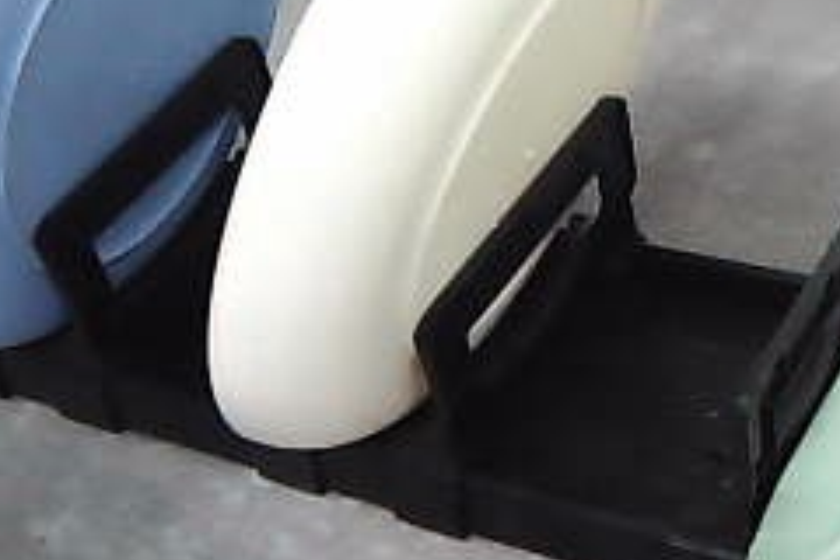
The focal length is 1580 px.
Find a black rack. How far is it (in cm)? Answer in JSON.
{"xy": [614, 432], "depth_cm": 45.9}
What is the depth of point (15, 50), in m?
0.409
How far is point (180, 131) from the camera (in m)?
0.497
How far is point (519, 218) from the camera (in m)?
0.416
